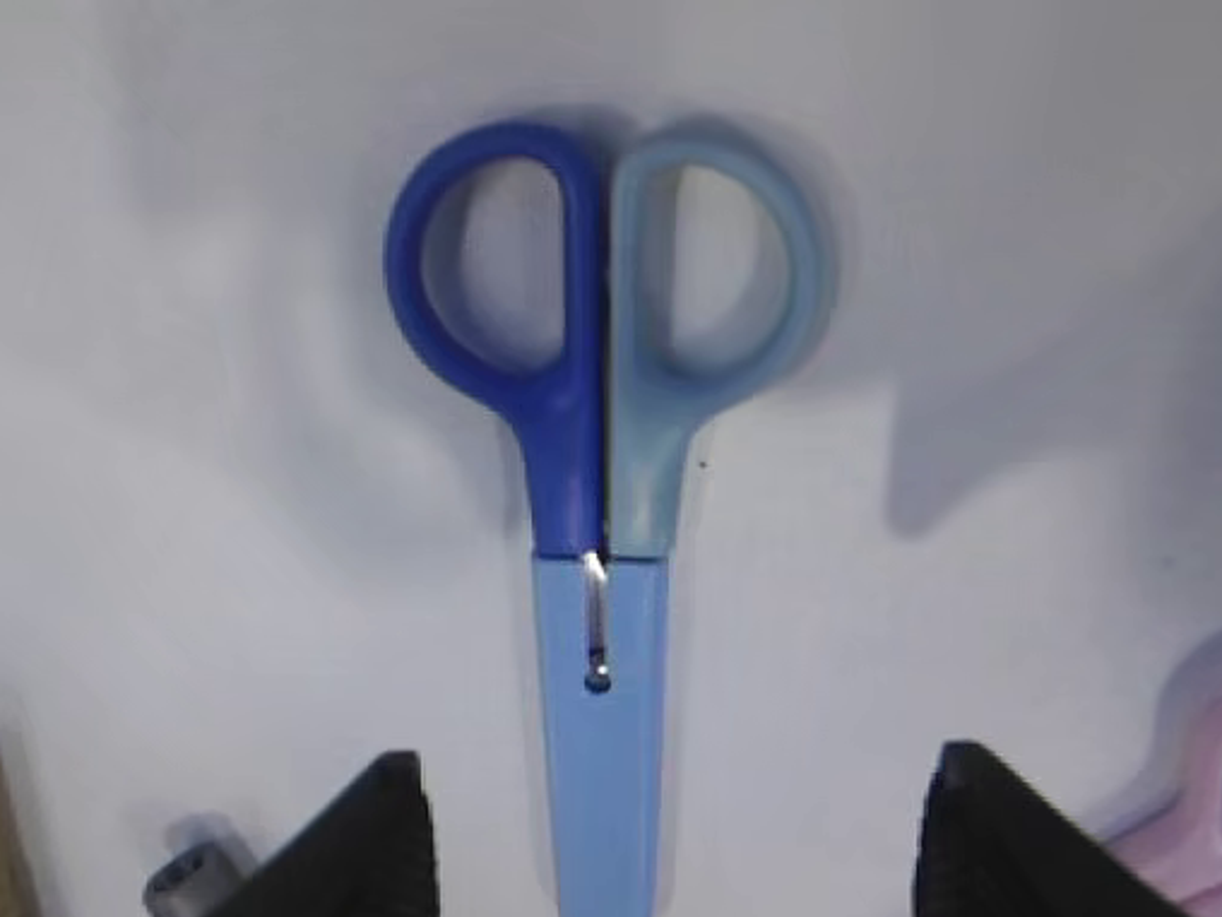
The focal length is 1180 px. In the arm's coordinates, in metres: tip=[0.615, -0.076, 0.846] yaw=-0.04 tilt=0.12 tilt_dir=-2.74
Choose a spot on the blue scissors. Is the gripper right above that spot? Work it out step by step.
Blue scissors: at (600, 482)
Where the gripper would land: (700, 560)
Gap right in the picture ~ -0.013 m
Gap up in the picture ~ 0.014 m
Picture right, in the arm's axes = (cos(yaw), sin(yaw)) = (cos(-0.04), sin(-0.04)) = (0.999, -0.040)
Picture up, in the arm's axes = (-sin(yaw), cos(yaw)) = (0.040, 0.999)
Move = gap right * picture right + gap up * picture up = -0.013 * (0.999, -0.040) + 0.014 * (0.040, 0.999) = (-0.012, 0.015) m
New position = tip + move = (0.615, -0.076) + (-0.012, 0.015) = (0.603, -0.061) m
Length of the move = sqrt((-0.012)**2 + 0.015**2) = 0.019 m
Lined up (within 0.02 m)? 0.019 < 0.02, so yes
